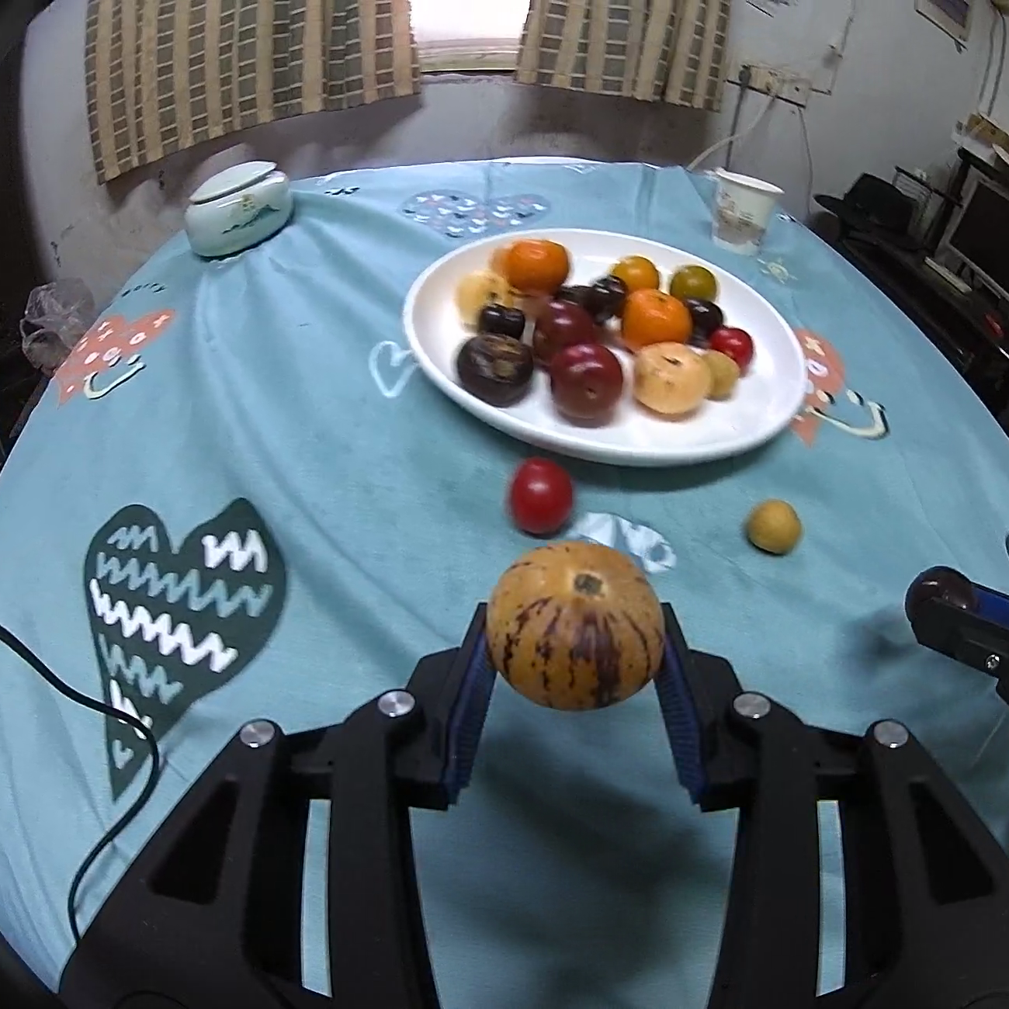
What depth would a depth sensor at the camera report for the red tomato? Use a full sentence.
The red tomato sits 8.0 inches from the camera.
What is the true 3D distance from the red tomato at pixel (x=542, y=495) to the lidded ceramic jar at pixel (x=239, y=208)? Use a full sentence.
Between the red tomato and the lidded ceramic jar, the distance is 18.9 inches.
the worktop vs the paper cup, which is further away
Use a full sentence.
Measured from the camera, the farther of the worktop and the paper cup is the paper cup.
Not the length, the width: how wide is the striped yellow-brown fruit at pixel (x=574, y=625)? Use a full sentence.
For the striped yellow-brown fruit at pixel (x=574, y=625), the width is 1.5 inches.
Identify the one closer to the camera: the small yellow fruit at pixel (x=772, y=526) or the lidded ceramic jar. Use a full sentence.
Between the small yellow fruit at pixel (x=772, y=526) and the lidded ceramic jar, the one closer to the camera is the small yellow fruit.
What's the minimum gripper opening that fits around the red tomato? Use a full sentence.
Side to side, the width of the red tomato is about 1.1 inches.
